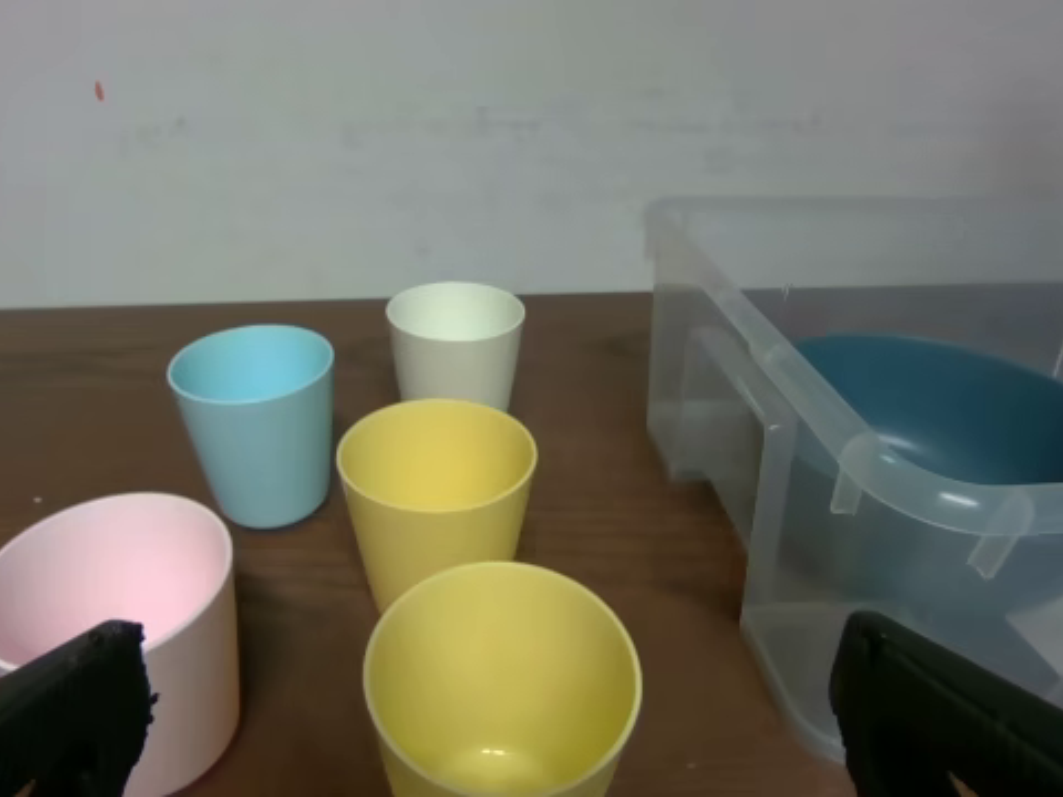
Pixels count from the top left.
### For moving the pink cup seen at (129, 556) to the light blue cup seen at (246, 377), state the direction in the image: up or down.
Up.

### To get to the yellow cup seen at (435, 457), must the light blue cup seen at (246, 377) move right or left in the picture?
Right.

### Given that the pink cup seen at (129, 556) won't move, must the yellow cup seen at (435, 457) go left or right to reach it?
Left.

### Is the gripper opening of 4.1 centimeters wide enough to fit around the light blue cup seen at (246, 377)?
No.

